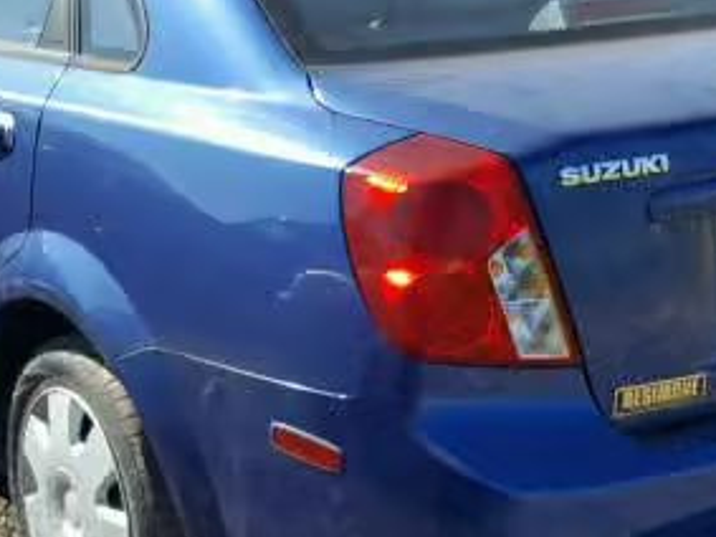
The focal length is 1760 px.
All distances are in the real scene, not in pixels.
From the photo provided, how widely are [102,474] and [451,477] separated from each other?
936 mm

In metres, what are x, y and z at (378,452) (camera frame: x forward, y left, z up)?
(2.70, -0.03, -0.28)

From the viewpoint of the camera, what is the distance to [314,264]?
2.76 metres

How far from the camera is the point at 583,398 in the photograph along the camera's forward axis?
2.71m

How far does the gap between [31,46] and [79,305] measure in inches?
26.7

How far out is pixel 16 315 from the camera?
3.56 meters

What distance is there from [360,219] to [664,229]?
475 mm

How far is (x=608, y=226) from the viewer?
2712 millimetres

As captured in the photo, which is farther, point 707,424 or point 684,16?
point 684,16

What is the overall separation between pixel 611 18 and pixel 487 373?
1.03 meters

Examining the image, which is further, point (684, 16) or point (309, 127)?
point (684, 16)

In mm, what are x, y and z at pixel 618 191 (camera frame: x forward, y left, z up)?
(2718, -401, 119)

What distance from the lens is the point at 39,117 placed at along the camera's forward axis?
11.2 feet

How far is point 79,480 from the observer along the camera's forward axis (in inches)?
134

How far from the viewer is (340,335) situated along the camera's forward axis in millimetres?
2724

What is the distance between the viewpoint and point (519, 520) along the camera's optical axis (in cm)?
263

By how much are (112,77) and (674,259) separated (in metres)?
1.15

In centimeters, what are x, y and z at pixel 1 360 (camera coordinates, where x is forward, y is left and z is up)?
(368, 75, -19)

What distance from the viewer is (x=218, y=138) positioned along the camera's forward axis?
2.99 metres

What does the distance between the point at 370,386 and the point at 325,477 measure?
19 cm

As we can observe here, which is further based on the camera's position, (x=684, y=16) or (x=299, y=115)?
(x=684, y=16)
